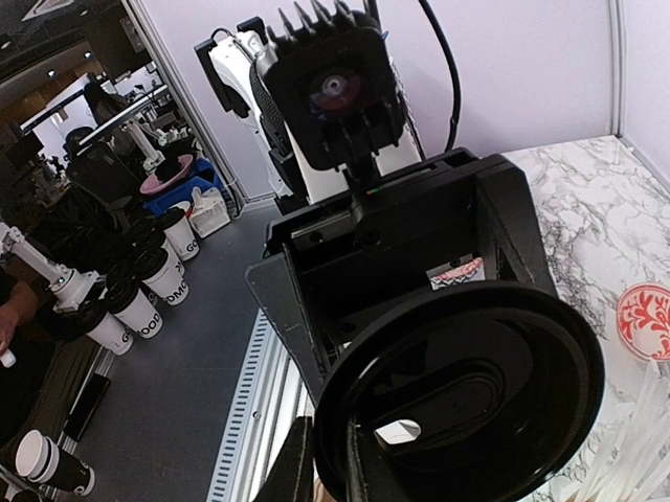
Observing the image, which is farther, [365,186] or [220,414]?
[220,414]

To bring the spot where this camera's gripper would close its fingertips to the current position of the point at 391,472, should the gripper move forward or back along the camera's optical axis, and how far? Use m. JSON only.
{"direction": "back", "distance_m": 0.029}

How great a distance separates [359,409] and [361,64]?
0.10 meters

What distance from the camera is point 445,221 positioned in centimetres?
14.4

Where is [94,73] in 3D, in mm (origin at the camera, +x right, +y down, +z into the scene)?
(-2645, -1997, 3201)

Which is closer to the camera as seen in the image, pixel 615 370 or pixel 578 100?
pixel 615 370

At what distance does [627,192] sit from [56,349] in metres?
1.47

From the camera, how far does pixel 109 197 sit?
200.9 cm

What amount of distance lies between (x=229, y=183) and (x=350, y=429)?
3.024 ft

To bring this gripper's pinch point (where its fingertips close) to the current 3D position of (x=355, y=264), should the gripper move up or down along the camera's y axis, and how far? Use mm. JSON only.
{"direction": "up", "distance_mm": 45}

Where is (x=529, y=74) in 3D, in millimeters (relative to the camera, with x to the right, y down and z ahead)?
(455, -390, 659)

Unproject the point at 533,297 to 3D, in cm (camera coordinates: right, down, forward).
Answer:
(5.3, 1.3, 8.2)

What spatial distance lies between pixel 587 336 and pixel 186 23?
0.89 metres

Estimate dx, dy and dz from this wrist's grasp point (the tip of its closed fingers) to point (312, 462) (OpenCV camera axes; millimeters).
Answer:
(-4, -2, -20)

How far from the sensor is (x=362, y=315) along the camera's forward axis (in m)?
0.17

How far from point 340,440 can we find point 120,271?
772mm

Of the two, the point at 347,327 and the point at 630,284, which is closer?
the point at 347,327

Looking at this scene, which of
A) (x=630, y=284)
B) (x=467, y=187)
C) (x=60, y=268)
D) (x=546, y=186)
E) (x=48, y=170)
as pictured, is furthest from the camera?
(x=48, y=170)

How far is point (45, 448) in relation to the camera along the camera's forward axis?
1.289ft

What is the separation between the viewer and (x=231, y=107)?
0.46m

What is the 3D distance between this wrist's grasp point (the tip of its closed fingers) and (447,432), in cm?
4.4

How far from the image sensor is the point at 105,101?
9.352 ft

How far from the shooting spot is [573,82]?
64.6 cm

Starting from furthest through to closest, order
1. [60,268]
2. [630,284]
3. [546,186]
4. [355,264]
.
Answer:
[60,268], [546,186], [630,284], [355,264]

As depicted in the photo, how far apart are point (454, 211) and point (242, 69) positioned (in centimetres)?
30.5

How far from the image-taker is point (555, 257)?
49.8cm

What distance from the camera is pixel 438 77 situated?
27.62 inches
